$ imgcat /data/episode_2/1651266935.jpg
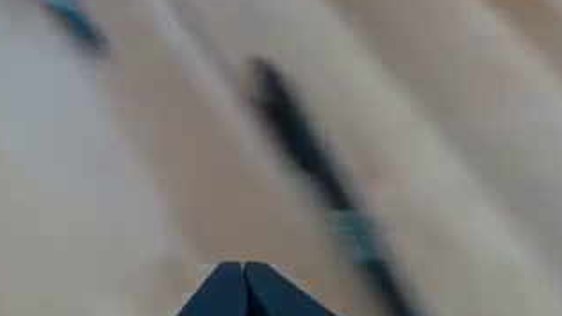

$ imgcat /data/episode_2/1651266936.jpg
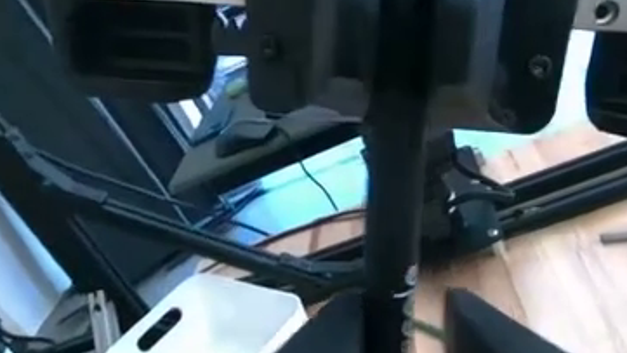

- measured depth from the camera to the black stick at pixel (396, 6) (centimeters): 9.3
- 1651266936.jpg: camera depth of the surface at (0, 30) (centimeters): 289.3
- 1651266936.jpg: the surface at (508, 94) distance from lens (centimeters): 11.0
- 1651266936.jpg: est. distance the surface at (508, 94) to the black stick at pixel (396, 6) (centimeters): 3.2
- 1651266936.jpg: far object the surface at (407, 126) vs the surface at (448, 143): surface at (448, 143)
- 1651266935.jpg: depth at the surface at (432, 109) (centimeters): 21.2
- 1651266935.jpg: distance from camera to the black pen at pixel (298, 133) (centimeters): 21.2
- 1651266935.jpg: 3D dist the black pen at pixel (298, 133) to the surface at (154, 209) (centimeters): 5.9
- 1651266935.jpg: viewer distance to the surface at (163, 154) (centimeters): 21.2
